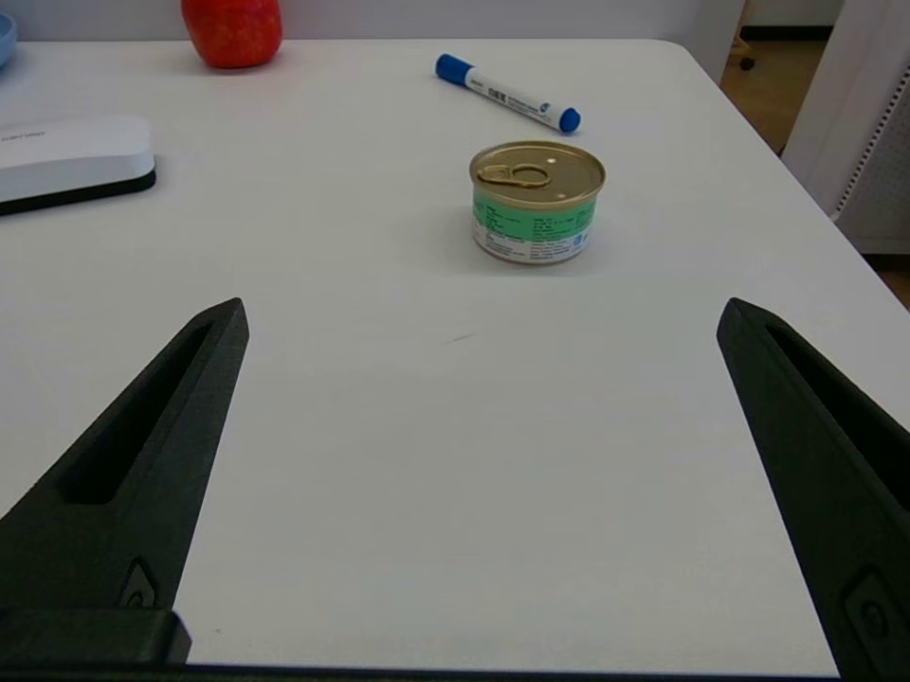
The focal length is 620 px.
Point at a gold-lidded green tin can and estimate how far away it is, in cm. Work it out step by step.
Location: (537, 200)
Opposite edges: (472, 202), (596, 202)
Span in the image = 596 − 472 = 124 px
True span ≈ 6.7 cm
Distance = focal length × true span / span in the image = 620 × 6.7 / 124 = 33.5 cm
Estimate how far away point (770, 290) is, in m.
0.33
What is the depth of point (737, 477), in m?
0.25
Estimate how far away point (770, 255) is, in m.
0.36
